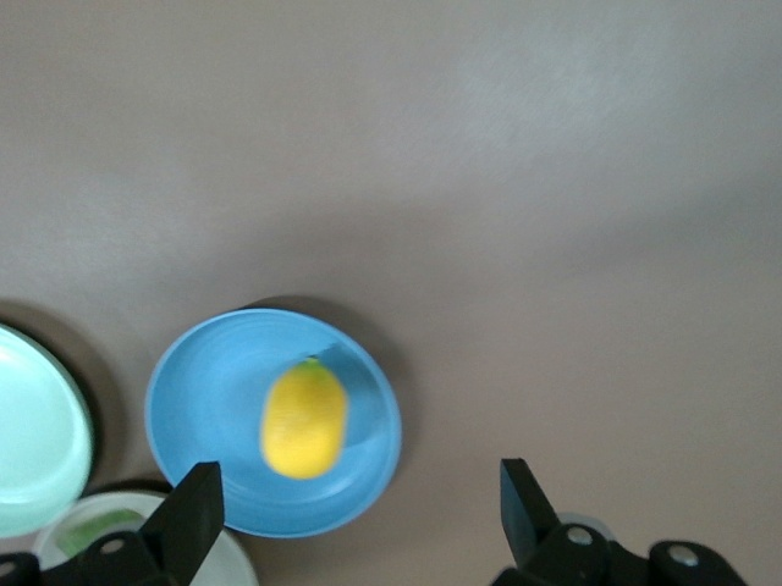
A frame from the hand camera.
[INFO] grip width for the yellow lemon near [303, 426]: 6 cm.
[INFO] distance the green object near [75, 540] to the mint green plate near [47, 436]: 10 cm.
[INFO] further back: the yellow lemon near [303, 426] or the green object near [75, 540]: The green object.
